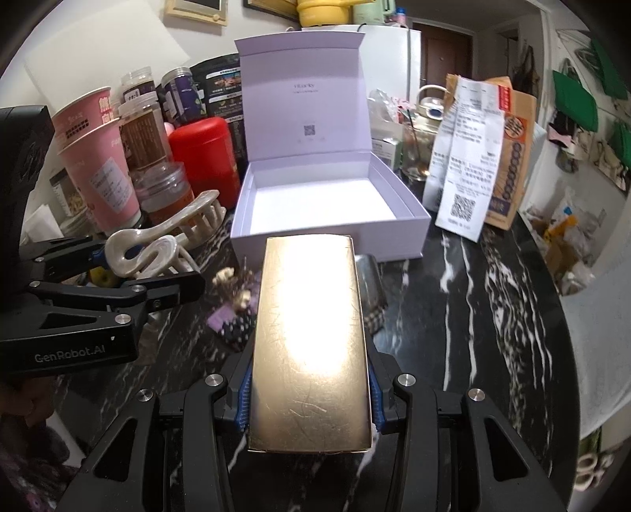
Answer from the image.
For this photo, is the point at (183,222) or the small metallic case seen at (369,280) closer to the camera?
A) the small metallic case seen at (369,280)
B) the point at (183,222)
B
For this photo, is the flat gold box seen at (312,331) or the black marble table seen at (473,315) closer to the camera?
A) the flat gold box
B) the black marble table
A
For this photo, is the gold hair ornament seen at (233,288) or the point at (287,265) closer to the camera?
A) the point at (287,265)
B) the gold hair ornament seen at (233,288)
A
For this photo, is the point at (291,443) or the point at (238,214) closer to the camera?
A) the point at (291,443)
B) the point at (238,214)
A
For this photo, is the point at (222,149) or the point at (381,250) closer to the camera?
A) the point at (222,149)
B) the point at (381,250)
B
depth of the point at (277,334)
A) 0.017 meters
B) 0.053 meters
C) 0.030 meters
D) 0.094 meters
D
